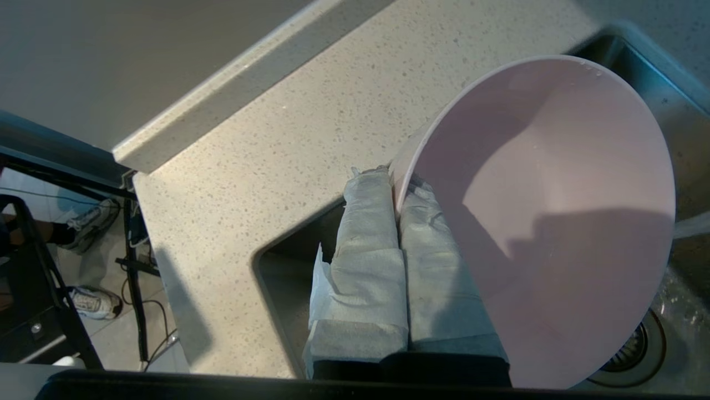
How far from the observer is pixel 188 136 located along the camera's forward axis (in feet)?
1.324

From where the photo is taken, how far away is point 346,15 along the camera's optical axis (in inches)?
14.67

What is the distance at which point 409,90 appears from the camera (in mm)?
355

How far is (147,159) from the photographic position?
0.403m

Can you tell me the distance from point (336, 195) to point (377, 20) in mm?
194

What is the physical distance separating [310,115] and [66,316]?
1.252ft

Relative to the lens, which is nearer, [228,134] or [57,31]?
[57,31]

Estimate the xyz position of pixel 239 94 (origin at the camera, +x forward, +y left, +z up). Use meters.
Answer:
(0.391, 0.129, 0.115)

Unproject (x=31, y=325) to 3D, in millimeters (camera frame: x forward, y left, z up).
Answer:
(411, 377, -144)

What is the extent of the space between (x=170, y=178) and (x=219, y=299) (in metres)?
0.158

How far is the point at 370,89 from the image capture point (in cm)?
36.7

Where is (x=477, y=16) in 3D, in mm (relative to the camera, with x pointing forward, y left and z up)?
(351, -117, 180)

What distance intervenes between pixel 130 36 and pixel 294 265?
0.862ft

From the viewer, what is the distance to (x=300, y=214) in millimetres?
354

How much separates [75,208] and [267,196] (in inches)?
65.10

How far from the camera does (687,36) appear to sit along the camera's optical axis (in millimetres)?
295

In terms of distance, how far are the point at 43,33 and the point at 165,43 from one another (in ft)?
0.276

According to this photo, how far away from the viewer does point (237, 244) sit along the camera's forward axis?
36.4 centimetres

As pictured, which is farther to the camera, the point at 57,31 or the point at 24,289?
the point at 24,289

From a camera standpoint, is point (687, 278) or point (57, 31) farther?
point (687, 278)

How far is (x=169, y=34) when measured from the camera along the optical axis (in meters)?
0.319
